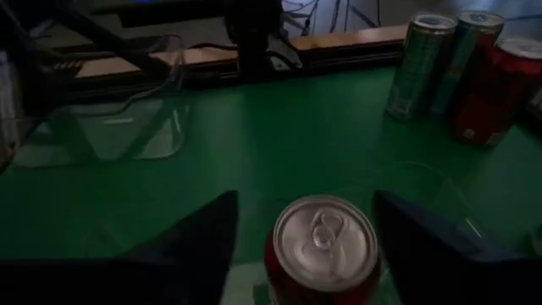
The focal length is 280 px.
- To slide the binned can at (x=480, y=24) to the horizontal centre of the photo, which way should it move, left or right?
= left
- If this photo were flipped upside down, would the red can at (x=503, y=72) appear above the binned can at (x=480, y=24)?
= yes
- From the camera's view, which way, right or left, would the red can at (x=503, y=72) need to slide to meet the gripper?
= left
